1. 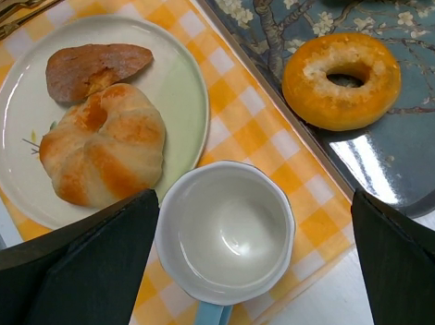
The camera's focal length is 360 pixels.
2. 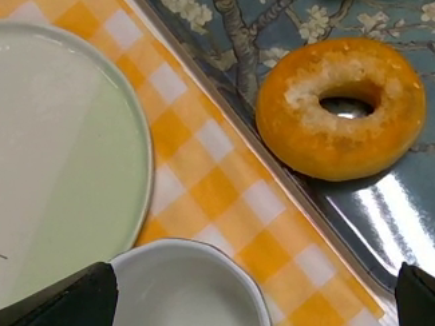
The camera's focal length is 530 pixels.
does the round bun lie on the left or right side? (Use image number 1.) Left.
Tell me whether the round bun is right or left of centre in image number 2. Right.
